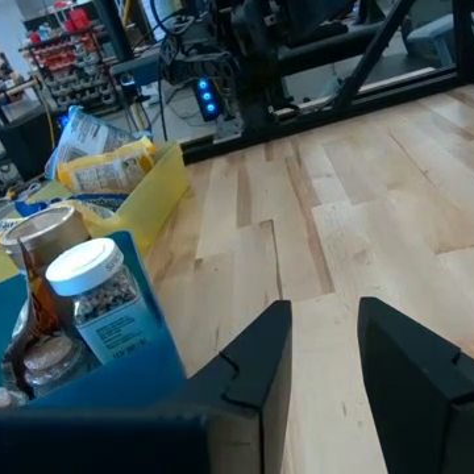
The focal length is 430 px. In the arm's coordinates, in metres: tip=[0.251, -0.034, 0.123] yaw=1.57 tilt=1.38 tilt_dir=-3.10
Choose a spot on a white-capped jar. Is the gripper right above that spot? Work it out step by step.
White-capped jar: pixel (90, 277)
Where the gripper would land: below the image
Offset right in the image ≈ -0.141 m
Offset up in the image ≈ 0.122 m
Image right, in the arm's axes = (cos(yaw), sin(yaw)) = (cos(1.57), sin(1.57)) = (0.001, 1.000)
Image up, in the arm's axes = (-sin(yaw), cos(yaw)) = (-1.000, 0.001)
Move = offset right × image right + offset up × image up = -0.141 × (0.001, 1.000) + 0.122 × (-1.000, 0.001) = (-0.122, -0.141) m
Goal = tip + move = (0.251, -0.034) + (-0.122, -0.141) = (0.129, -0.175) m
Distance to move = √((-0.122)² + (-0.141)²) = 0.186 m
Lined up (within 0.02 m)? 0.186 ≥ 0.02, so no
